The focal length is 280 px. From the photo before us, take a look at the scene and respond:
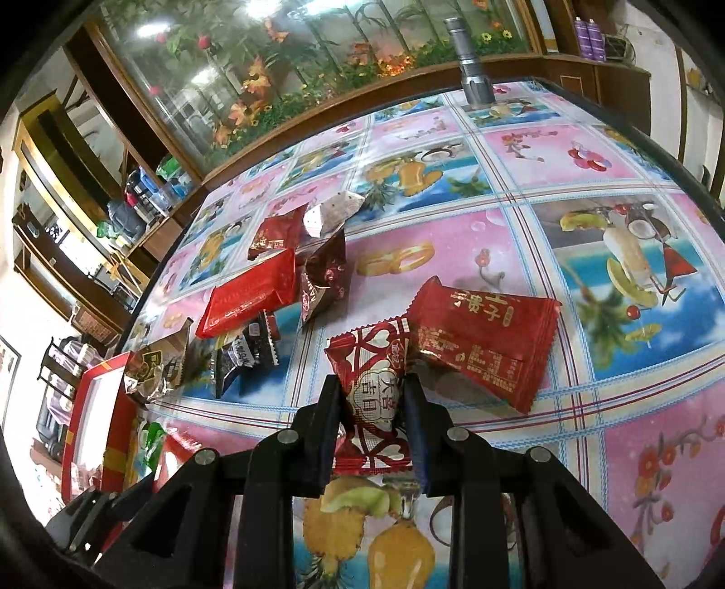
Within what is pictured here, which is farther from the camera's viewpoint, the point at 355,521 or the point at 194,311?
the point at 194,311

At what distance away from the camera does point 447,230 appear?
0.178 m

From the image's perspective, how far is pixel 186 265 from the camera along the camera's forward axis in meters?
0.379

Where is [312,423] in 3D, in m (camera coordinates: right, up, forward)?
(-0.019, -0.037, 0.086)

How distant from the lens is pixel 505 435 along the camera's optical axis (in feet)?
0.319

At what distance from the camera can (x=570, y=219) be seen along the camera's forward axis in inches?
5.52

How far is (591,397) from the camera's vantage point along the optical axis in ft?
0.286

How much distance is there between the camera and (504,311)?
11.0 cm

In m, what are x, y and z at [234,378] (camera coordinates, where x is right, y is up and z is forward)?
(-0.089, -0.044, 0.166)

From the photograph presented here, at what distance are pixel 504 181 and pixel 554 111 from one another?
0.713ft

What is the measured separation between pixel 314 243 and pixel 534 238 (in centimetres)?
16.5

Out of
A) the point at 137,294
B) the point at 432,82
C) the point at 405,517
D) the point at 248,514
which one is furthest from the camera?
the point at 137,294

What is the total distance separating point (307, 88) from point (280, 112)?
0.549 ft

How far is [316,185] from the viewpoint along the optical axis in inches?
12.49

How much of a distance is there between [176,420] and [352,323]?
178 mm

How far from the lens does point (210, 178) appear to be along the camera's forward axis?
116.1 cm

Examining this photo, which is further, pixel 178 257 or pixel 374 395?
pixel 178 257
